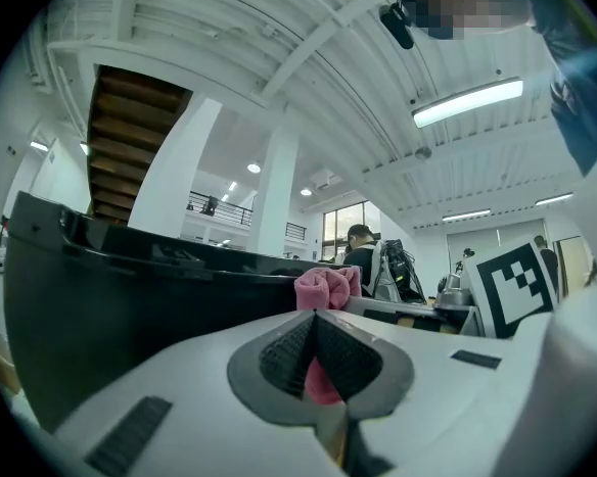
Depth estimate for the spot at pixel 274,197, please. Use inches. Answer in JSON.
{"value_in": 47.4}
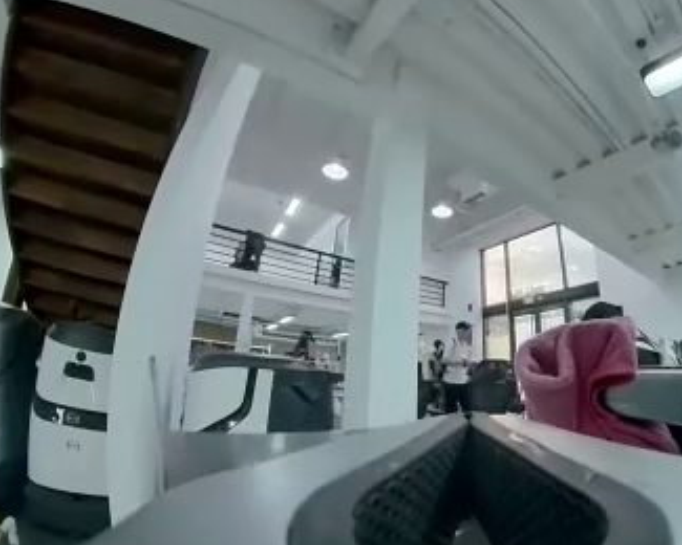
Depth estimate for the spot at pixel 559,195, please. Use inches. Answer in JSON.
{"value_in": 87.2}
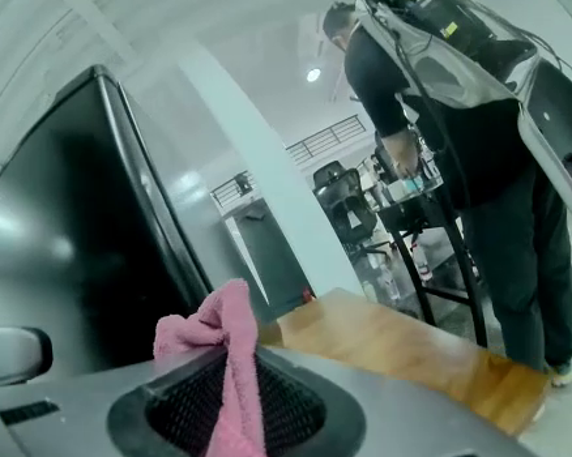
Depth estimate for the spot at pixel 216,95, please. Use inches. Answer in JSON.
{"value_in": 41.6}
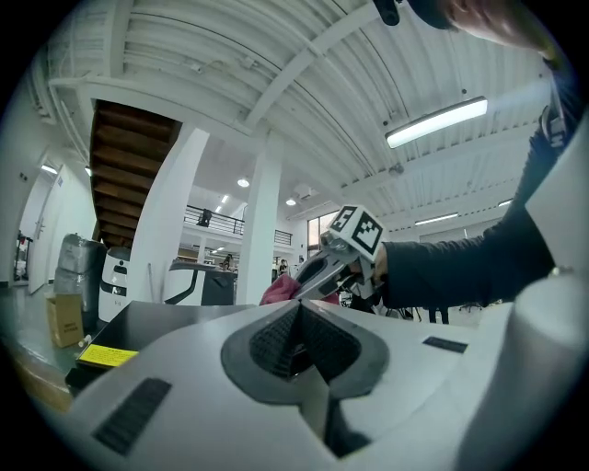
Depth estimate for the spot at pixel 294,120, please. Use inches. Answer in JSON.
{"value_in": 52.9}
